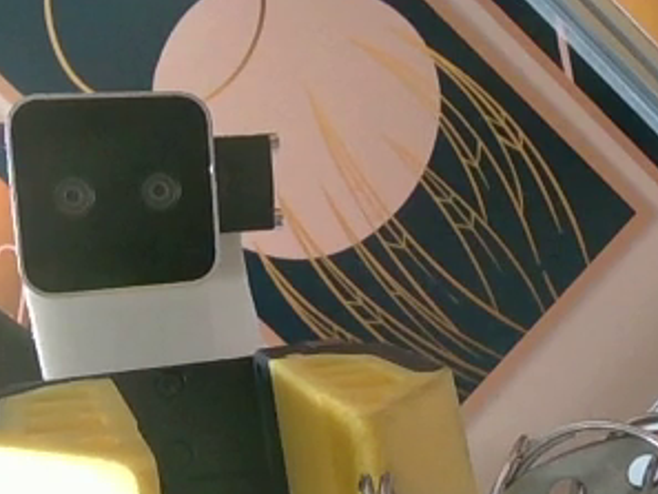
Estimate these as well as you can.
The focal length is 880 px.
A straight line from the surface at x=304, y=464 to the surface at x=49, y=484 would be 4.8 centimetres long.
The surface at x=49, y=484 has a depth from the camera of 11.2 centimetres.
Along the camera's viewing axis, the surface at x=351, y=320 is 77.3 centimetres out.
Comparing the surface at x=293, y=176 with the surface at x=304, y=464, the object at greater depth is the surface at x=293, y=176.
